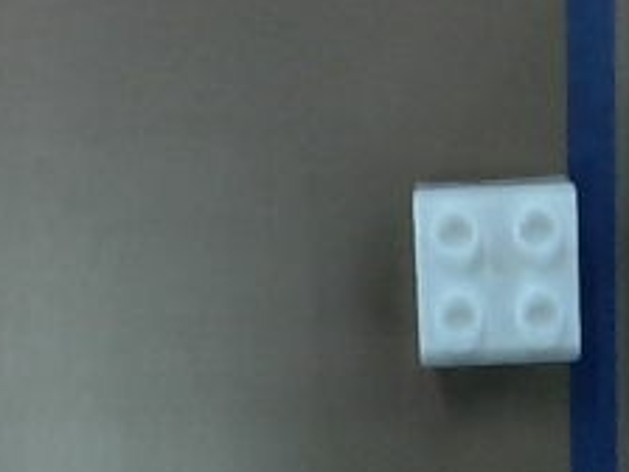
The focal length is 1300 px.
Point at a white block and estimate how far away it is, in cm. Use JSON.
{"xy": [492, 240], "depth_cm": 26.0}
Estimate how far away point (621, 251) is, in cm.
26.9
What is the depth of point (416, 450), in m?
0.278
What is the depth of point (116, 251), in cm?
27.4
